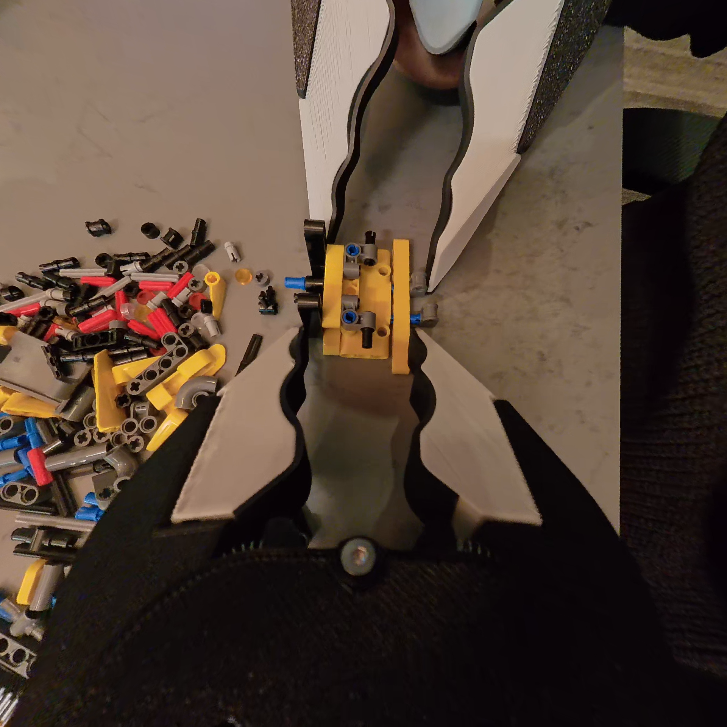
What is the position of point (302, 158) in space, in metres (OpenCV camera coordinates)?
(-0.035, -0.119, 0.177)

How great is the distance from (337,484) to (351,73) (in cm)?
16.3

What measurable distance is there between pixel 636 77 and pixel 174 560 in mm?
1890

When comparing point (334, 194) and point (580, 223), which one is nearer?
point (334, 194)

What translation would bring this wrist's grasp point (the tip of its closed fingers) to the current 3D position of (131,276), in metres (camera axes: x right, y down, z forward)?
(-0.117, -0.029, 0.001)

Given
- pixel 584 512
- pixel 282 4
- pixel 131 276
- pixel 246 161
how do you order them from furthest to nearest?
pixel 282 4 > pixel 246 161 > pixel 131 276 > pixel 584 512

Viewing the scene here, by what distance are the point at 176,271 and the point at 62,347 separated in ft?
0.205

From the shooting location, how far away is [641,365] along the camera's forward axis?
6.00 inches

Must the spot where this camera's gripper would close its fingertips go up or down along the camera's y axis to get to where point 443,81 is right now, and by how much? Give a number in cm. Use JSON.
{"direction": "up", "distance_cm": 12.1}

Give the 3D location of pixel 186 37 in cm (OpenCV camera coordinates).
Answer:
(-11.3, -20.7, 19.4)

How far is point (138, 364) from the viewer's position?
142mm

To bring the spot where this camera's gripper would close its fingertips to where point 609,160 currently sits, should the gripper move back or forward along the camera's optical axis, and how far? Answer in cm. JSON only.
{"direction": "forward", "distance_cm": 2.9}

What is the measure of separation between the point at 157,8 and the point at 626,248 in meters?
0.331

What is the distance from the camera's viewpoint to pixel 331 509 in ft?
0.447

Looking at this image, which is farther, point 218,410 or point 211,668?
point 218,410

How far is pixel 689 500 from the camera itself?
0.131 meters

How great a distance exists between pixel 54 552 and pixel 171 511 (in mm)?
118

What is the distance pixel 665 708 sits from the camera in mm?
40

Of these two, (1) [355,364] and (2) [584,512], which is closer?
(2) [584,512]

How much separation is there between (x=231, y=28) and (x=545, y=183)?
0.221 meters

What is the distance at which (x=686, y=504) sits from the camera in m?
0.132

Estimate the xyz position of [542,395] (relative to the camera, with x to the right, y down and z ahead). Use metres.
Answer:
(0.088, 0.016, 0.150)

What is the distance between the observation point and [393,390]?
14.9 cm

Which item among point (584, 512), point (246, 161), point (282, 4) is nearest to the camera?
point (584, 512)

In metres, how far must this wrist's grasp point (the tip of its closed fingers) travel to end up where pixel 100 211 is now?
0.159

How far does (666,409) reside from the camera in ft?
0.454

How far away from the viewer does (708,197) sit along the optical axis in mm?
144
